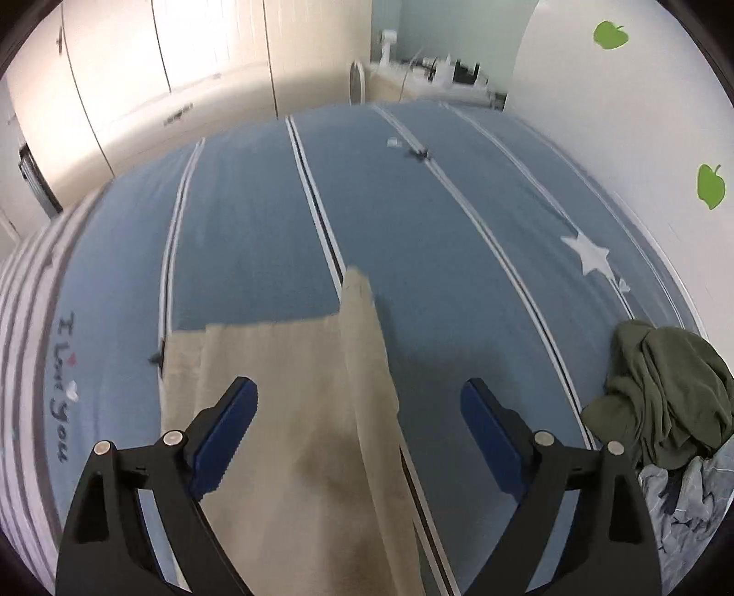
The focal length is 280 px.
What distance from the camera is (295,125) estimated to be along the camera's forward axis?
40.5 cm

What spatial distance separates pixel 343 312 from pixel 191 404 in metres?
0.143

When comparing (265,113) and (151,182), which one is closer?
(151,182)

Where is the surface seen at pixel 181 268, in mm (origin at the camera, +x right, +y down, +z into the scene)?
(-189, -35, 250)

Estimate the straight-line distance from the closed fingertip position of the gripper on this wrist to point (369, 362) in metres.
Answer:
0.060

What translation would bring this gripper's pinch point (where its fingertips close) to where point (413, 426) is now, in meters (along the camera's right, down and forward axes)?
(0.037, 0.054, 0.055)

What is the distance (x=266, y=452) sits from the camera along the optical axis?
0.546ft

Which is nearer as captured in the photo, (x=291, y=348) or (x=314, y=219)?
(x=291, y=348)

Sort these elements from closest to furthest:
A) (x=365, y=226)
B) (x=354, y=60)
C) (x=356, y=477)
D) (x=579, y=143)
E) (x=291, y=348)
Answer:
1. (x=356, y=477)
2. (x=291, y=348)
3. (x=365, y=226)
4. (x=579, y=143)
5. (x=354, y=60)

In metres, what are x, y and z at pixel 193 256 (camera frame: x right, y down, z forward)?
(-0.179, -0.048, 0.258)

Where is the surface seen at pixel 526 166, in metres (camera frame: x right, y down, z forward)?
(0.276, -0.227, 0.373)

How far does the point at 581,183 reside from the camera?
14.80 inches

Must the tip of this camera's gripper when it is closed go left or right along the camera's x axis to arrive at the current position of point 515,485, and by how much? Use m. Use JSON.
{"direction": "right", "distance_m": 0.047}

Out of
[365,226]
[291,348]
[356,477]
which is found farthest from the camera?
[365,226]

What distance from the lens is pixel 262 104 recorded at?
32.25 inches

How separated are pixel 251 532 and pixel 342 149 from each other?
437mm

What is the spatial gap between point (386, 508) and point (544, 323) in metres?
0.216

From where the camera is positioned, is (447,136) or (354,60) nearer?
(447,136)

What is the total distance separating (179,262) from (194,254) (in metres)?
0.020

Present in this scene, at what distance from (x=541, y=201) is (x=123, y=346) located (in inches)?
21.42

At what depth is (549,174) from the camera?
1.213 ft

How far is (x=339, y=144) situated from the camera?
0.366 metres

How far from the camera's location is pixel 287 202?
0.974 feet

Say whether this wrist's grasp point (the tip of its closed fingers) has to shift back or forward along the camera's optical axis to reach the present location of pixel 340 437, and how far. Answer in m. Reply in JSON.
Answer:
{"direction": "forward", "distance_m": 0.044}

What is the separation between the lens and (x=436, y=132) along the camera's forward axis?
400 millimetres

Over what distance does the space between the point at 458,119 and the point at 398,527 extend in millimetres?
606

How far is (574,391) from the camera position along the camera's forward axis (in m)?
0.198
